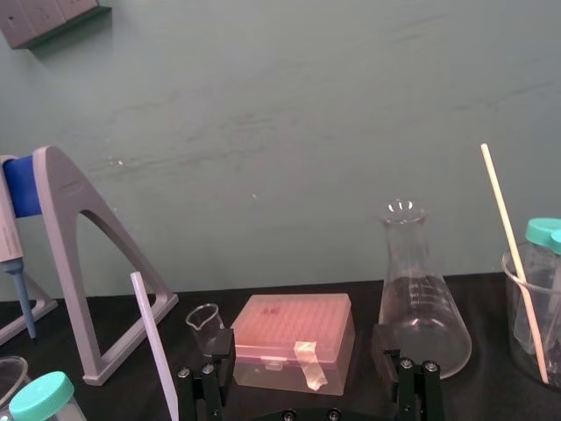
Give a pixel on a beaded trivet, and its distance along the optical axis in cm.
beaded trivet not visible
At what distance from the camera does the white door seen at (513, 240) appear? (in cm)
not in the image
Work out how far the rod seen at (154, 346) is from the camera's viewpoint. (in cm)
26 cm
